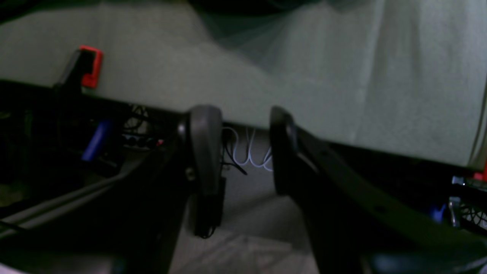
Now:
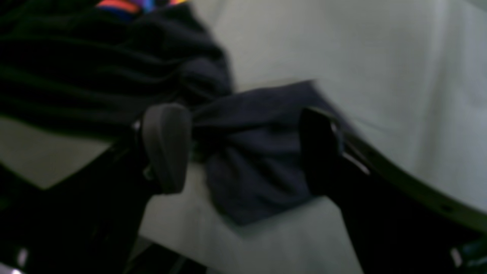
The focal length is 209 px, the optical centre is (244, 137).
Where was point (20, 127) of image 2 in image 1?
out of view
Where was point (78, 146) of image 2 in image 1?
[32, 29]
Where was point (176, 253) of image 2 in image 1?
[161, 108]
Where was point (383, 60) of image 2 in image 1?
out of view
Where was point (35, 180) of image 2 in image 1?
[4, 74]
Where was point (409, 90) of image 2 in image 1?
out of view
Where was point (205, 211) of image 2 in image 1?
[179, 62]
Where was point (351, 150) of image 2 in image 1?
on the gripper
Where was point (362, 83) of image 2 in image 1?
out of view
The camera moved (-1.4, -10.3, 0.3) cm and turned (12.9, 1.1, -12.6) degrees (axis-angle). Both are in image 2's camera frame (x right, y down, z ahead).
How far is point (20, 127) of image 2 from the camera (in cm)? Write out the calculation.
Same point in image 1: out of view, so can't triangulate
Estimated depth: about 20.0 cm
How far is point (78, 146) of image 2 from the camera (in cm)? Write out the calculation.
Same point in image 1: (32, 29)
Lens distortion: small
Corrected for the turn = (32, 29) rotated by (-12.9, -1.1, 12.6) degrees = (68, 43)
Shift in y = 43 - 146 = -103 px
Pixels from centre = 43 - 137 = -94 px
Depth = (focal length * move down - pixels from centre * move ahead) / shift = (209 * (-10.3) - (-94) * 0.3) / (-103) = (-2152.7 - (-28.2)) / (-103) = -2124.5 / (-103) = 20.6 cm
